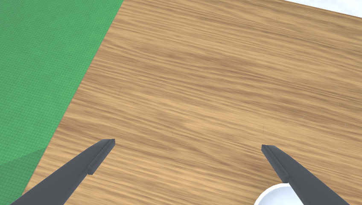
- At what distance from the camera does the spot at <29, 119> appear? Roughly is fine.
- About 1.2 m.
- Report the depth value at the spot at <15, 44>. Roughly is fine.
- Roughly 1.4 m from the viewpoint.
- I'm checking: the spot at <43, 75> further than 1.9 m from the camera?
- no
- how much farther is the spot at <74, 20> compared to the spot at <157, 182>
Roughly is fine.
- The spot at <74, 20> sits 1.3 m further back.
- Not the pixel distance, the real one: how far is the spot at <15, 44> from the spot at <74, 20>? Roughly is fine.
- Close to 0.4 m.
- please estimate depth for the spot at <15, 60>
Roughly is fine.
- It's roughly 1.4 m from the lens.
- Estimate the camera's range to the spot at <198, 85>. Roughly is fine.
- 0.3 m, roughly.
